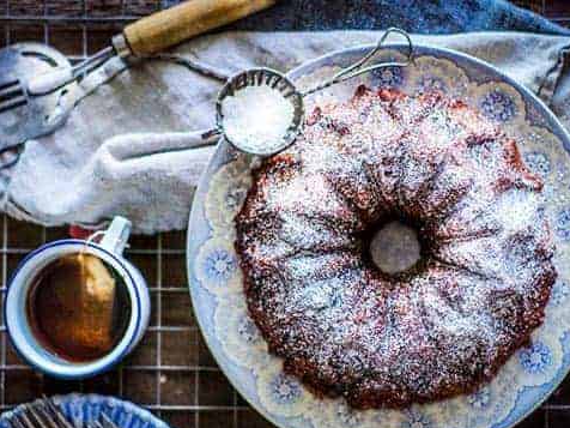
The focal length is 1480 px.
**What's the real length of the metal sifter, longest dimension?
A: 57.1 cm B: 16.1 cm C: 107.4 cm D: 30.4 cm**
B: 16.1 cm

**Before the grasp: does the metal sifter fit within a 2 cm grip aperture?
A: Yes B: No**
B: No

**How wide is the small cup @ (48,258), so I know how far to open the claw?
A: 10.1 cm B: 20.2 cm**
A: 10.1 cm

